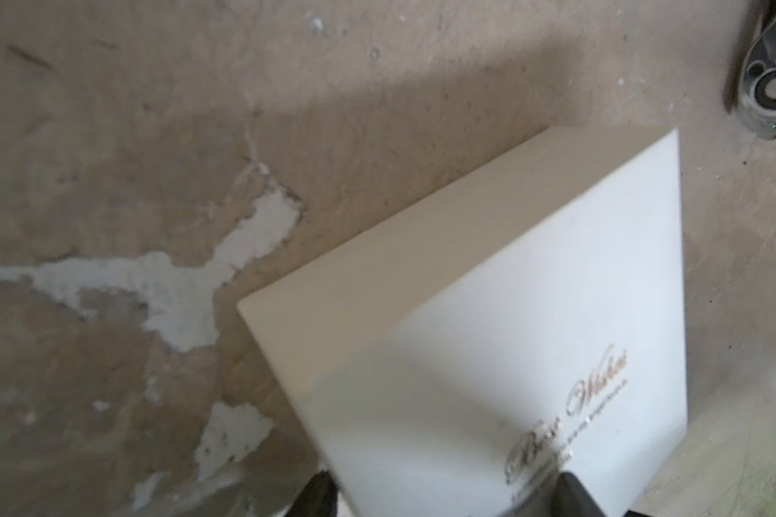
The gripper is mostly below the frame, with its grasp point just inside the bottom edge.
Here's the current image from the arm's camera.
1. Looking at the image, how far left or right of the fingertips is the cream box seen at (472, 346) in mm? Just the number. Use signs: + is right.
4
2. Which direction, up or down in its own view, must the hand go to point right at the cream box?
up
